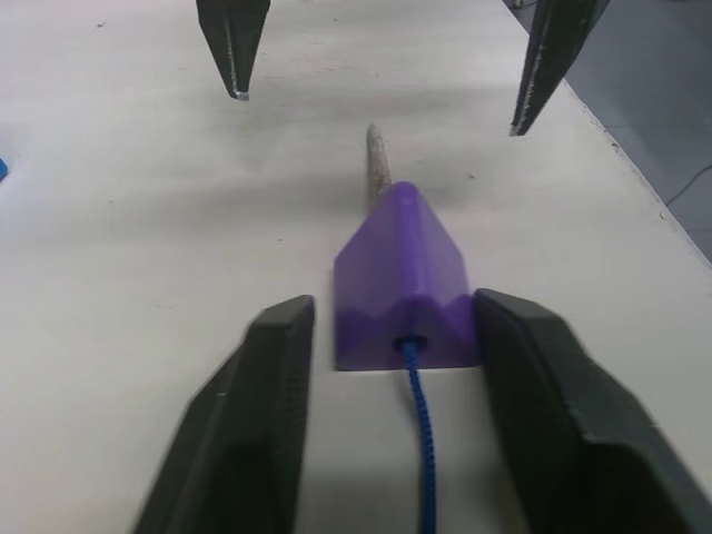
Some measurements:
How much farther into the scene does point (658, 255) lie than point (419, 274) in centimeters? Answer: 3.7
What's the depth to the purple wedge block at (404, 284) in centimeters? Answer: 7.9
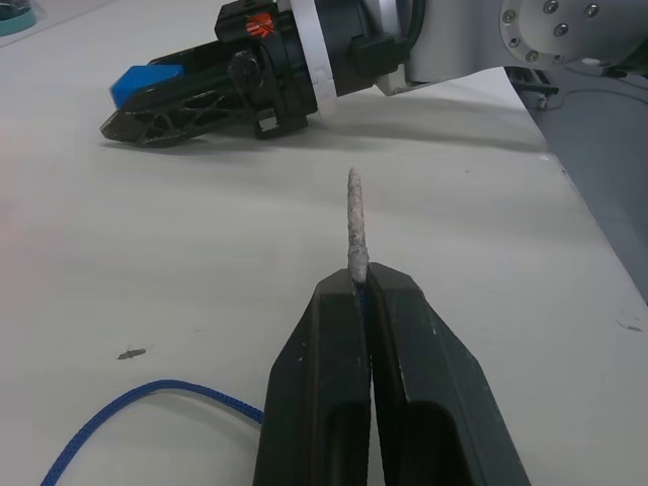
How much farther into the scene does point (543, 20) lie than point (507, 269) in centimeters? Answer: 2.6
What's the depth to point (265, 35) in centimeters? Answer: 17.1
